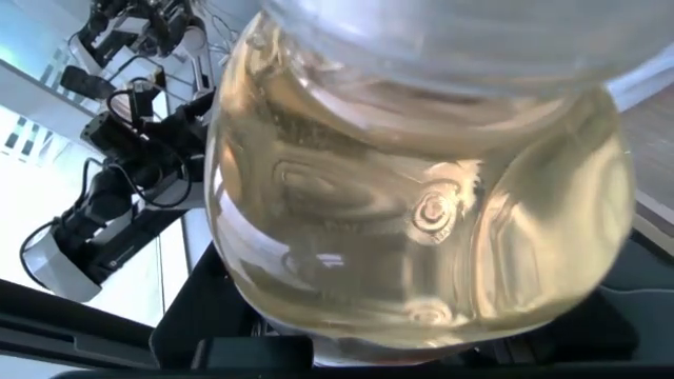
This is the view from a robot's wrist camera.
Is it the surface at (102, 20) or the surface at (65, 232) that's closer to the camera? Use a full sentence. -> Checking the surface at (102, 20) against the surface at (65, 232), the one with less depth is the surface at (65, 232).
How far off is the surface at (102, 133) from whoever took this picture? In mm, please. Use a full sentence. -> The surface at (102, 133) lies at roughly 463 millimeters from the camera.
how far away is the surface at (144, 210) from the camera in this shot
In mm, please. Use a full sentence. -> The distance between the lens and the surface at (144, 210) is 537 millimeters.
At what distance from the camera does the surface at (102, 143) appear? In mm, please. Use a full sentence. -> Seen from the camera, the surface at (102, 143) lies at a depth of 468 millimeters.
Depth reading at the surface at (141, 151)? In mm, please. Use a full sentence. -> Measured from the camera, the surface at (141, 151) is 491 millimeters away.
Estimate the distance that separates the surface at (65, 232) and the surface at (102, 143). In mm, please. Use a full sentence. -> The 3D distance between the surface at (65, 232) and the surface at (102, 143) comes to 170 millimeters.
